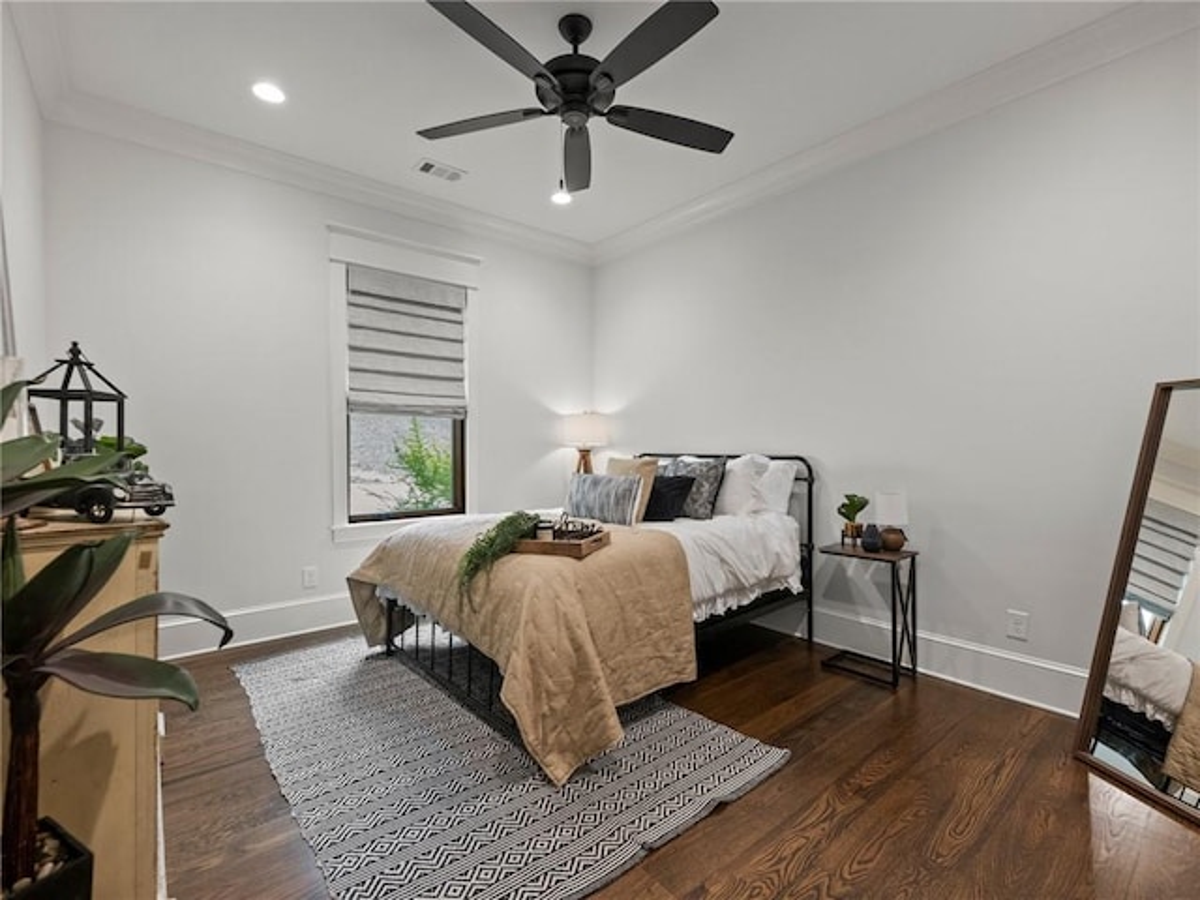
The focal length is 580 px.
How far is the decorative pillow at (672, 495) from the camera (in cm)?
349.6
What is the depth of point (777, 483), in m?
3.539
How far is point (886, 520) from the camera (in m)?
2.986
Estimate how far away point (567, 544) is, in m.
2.354
